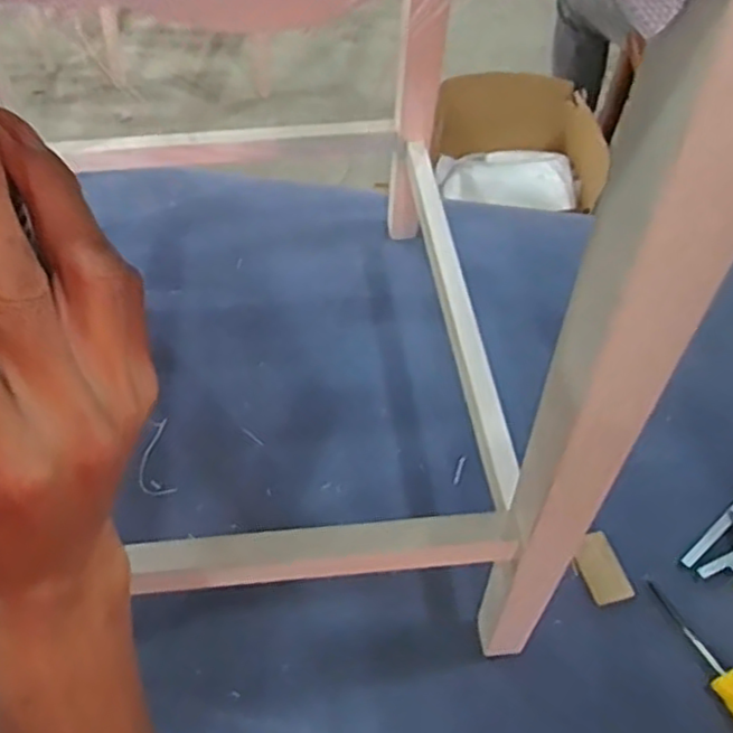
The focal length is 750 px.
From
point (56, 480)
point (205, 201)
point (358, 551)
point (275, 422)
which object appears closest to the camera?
point (56, 480)

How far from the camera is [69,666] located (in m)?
0.255

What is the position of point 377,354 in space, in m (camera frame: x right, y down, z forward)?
(0.011, -0.013, 0.798)

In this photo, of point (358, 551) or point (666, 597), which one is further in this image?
point (666, 597)

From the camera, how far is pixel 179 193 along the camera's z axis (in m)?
0.950

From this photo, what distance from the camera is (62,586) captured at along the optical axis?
0.812 ft

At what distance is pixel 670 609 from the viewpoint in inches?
24.76

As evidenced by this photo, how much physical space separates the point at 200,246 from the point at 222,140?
0.513 feet

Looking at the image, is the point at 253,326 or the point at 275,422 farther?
the point at 253,326

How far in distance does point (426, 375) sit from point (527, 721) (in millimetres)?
344

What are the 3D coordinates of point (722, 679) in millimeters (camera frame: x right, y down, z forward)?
(278, 245, 595)

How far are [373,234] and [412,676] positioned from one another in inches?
20.36

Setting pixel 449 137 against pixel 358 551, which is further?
pixel 449 137

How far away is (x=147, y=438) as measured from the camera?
2.384 ft

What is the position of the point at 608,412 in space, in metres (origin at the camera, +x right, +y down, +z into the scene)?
(0.108, 0.021, 0.341)

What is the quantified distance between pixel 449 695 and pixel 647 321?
41.2 centimetres

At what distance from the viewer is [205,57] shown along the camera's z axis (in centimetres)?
255.0

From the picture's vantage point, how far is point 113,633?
0.267 m

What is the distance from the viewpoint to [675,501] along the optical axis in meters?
0.707

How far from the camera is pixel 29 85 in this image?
2357mm

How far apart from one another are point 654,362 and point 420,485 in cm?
40.0

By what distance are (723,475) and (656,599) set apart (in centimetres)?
15.6

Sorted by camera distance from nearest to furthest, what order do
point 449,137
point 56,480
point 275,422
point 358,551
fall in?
1. point 56,480
2. point 358,551
3. point 275,422
4. point 449,137
